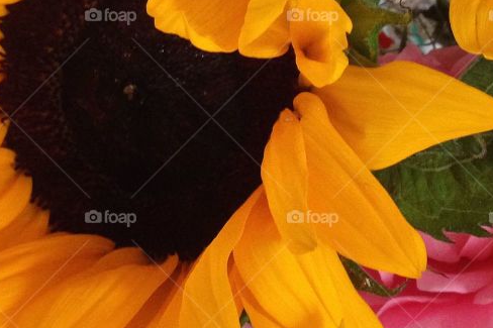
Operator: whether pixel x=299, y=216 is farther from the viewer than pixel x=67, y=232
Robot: no
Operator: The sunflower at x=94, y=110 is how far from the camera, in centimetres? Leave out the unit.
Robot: 26.8
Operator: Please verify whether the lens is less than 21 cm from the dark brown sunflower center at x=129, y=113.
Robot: no
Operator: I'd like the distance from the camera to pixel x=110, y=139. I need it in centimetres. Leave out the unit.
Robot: 26.7
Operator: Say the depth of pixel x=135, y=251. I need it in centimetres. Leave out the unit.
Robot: 26.5
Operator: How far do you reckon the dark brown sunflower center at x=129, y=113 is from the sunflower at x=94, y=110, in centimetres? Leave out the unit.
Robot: 0.8
